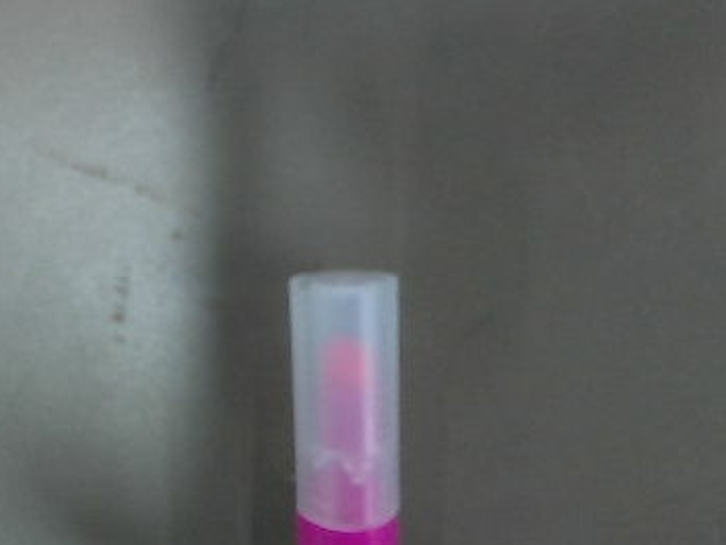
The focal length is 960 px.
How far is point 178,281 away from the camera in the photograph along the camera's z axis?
0.481 ft

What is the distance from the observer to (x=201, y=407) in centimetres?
15.0

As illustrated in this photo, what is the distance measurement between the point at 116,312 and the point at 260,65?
0.144 feet

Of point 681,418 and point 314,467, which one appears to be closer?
point 314,467

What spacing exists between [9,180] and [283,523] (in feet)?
0.228

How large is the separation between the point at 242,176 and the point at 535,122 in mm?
45

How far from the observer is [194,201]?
14.5 centimetres

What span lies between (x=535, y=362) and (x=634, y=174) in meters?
0.033

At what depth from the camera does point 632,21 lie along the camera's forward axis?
14.9 centimetres

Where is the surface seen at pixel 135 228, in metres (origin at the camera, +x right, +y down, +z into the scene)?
(-0.035, -0.007, 0.145)

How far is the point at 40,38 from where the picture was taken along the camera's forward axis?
140 millimetres

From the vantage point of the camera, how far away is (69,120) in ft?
0.465

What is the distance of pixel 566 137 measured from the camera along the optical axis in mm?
150

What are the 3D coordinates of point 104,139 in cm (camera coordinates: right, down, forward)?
(-3.9, -2.0, 14.3)

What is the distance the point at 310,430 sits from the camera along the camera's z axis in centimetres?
13.7

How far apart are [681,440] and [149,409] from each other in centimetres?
8.6

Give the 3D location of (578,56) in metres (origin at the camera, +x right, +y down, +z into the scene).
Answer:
(0.032, -0.032, 0.149)

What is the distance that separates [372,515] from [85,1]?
0.282 feet

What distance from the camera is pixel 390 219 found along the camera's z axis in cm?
14.9
